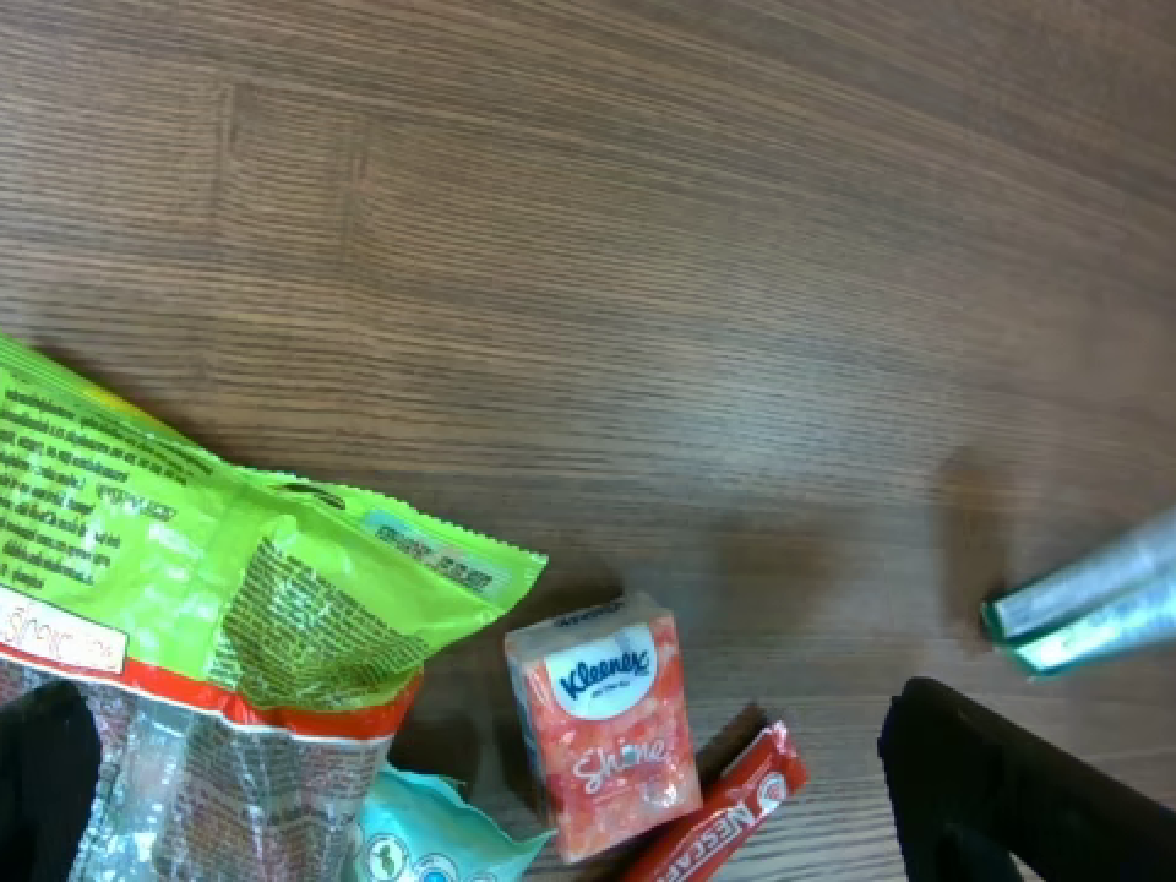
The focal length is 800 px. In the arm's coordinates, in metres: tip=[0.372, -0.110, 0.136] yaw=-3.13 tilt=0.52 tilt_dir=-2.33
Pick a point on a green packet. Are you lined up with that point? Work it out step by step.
Green packet: at (238, 589)
Spot straight below the gripper: (328, 540)
Error right in the image ~ -0.022 m
Error up in the image ~ -0.009 m
Image right, in the arm's axes = (cos(yaw), sin(yaw)) = (cos(-3.13), sin(-3.13)) = (-1.000, -0.012)
Image up, in the arm's axes = (-sin(yaw), cos(yaw)) = (0.012, -1.000)
Move = error right * image right + error up * image up = -0.022 * (-1.000, -0.012) + (-0.009) * (0.012, -1.000) = (0.022, 0.009) m
Target = tip + move = (0.372, -0.110) + (0.022, 0.009) = (0.394, -0.101) m
Length of the move = sqrt(0.022**2 + 0.009**2) = 0.024 m
Lined up (within 0.02 m)? 0.024 >= 0.02, so no
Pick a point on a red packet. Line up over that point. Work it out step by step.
Red packet: at (594, 660)
Spot straight below the gripper: (328, 540)
Error right in the image ~ 0.082 m
Error up in the image ~ -0.046 m
Image right, in the arm's axes = (cos(yaw), sin(yaw)) = (cos(-3.13), sin(-3.13)) = (-1.000, -0.012)
Image up, in the arm's axes = (-sin(yaw), cos(yaw)) = (0.012, -1.000)
Move = error right * image right + error up * image up = 0.082 * (-1.000, -0.012) + (-0.046) * (0.012, -1.000) = (-0.083, 0.045) m
Target = tip + move = (0.372, -0.110) + (-0.083, 0.045) = (0.289, -0.065) m
Length of the move = sqrt((-0.083)**2 + 0.045**2) = 0.094 m
Already lined up (within 0.02 m)? 0.094 >= 0.02, so no
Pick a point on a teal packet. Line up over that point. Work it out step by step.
Teal packet: at (429, 841)
Spot straight below the gripper: (328, 540)
Error right in the image ~ 0.031 m
Error up in the image ~ -0.095 m
Image right, in the arm's axes = (cos(yaw), sin(yaw)) = (cos(-3.13), sin(-3.13)) = (-1.000, -0.012)
Image up, in the arm's axes = (-sin(yaw), cos(yaw)) = (0.012, -1.000)
Move = error right * image right + error up * image up = 0.031 * (-1.000, -0.012) + (-0.095) * (0.012, -1.000) = (-0.032, 0.095) m
Target = tip + move = (0.372, -0.110) + (-0.032, 0.095) = (0.340, -0.015) m
Length of the move = sqrt((-0.032)**2 + 0.095**2) = 0.100 m
Already lined up (within 0.02 m)? 0.100 >= 0.02, so no
